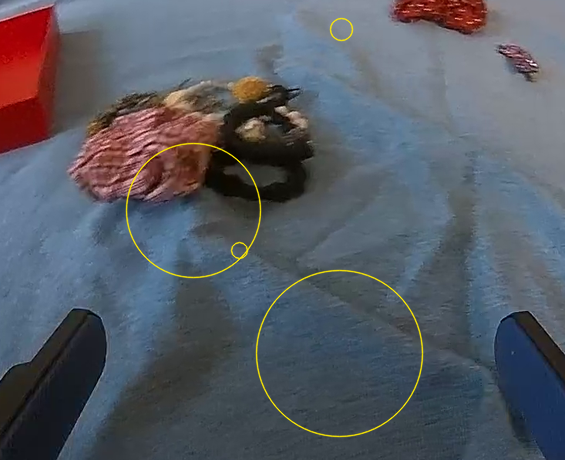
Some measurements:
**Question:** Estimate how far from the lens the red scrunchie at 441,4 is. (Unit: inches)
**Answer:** The camera is separated from the red scrunchie at 441,4 by 15.0 in.

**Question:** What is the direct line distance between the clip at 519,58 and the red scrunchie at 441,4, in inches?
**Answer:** The distance separating the clip at 519,58 and the red scrunchie at 441,4 is roughly 3.7 in.

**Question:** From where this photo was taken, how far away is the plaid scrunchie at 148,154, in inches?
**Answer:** The plaid scrunchie at 148,154 sits 8.3 in from the camera.

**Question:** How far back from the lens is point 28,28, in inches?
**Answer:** The camera is separated from point 28,28 by 17.8 in.

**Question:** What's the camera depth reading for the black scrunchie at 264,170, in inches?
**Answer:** Seen from the camera, the black scrunchie at 264,170 lies at a depth of 10.3 in.

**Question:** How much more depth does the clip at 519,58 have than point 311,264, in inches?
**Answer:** The front-to-back separation from point 311,264 back to the clip at 519,58 is 4.8 in.

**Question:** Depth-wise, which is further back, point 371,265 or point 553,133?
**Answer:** Between point 371,265 and point 553,133, the object deeper in the scene is point 553,133.

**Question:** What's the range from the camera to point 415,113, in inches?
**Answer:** Point 415,113 sits 11.9 in from the camera.

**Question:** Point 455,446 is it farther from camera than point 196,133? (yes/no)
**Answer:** no

